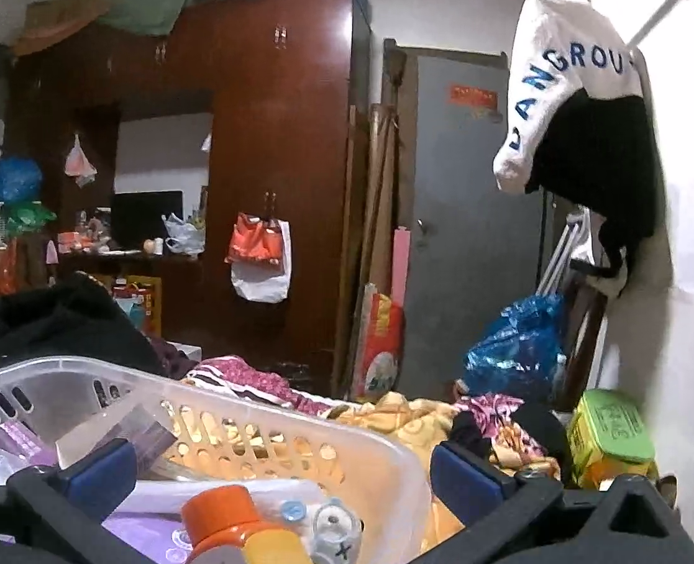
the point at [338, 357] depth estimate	2.43 metres
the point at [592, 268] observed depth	1.18 metres
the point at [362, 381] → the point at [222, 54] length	2.00 metres
